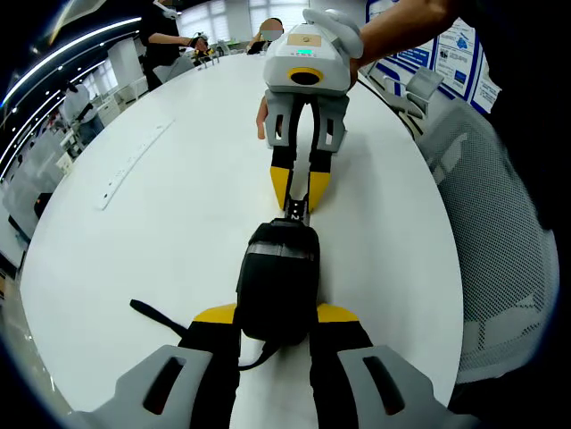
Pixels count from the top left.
Distance of the tape measure near x=278, y=273 from the lens?

Approx. 95 mm.

Estimate depth: the spot at pixel x=265, y=265.

Approx. 96 mm.

Camera-to-spot at pixel x=191, y=136 range?

Approx. 340 mm.

what's the real distance the spot at pixel x=157, y=298 to the tape measure near x=278, y=273

Approx. 166 mm.

Work out how far the spot at pixel x=196, y=124 is from the camera's viewpoint.

Approx. 368 mm.

